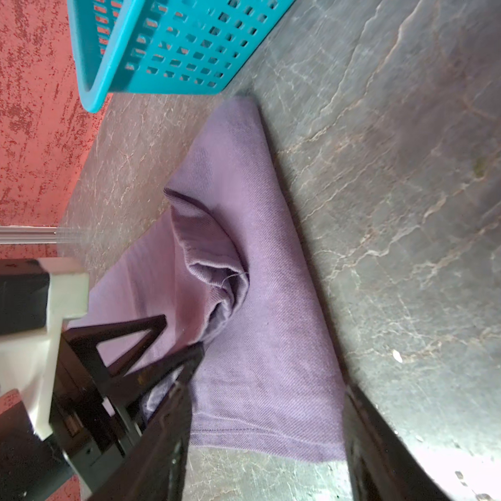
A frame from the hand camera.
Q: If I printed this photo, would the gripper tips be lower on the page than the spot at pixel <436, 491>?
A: no
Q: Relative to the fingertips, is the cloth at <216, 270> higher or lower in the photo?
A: higher
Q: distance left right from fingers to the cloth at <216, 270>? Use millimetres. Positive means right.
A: -38
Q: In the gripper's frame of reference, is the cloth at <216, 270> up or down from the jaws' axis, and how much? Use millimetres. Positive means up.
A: -26
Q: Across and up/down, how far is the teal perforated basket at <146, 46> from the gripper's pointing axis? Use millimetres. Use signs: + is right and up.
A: (-74, 114)
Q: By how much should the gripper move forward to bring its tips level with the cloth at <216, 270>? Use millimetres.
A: 127
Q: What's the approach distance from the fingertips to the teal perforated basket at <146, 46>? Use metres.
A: 0.146
